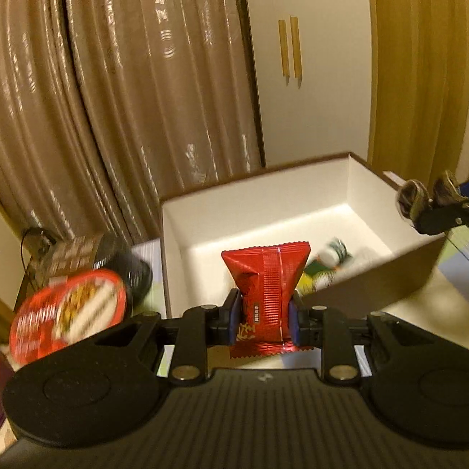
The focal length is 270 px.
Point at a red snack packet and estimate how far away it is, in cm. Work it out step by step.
Position in the image: (265, 274)
Edges: (265, 246), (275, 353)
Size in pixels = √((275 − 265)² + (353 − 246)²) = 107 px
True size ≈ 5.9 cm
Depth = focal length × true size ÷ size in pixels = 270 × 5.9 ÷ 107 = 14.9 cm
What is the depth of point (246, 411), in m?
0.05
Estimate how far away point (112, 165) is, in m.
1.11
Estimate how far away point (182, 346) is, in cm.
7.3
